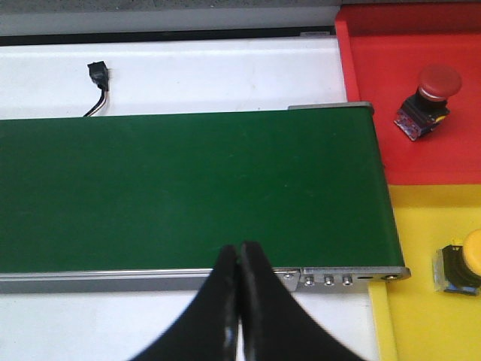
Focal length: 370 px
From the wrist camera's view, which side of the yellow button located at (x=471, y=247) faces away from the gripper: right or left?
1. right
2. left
1. right
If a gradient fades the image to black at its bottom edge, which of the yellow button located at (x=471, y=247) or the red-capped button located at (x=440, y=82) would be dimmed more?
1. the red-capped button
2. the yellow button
2. the yellow button
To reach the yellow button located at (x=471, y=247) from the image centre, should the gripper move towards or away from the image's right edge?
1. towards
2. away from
1. towards
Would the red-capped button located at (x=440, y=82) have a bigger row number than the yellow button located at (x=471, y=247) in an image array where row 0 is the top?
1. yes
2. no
2. no
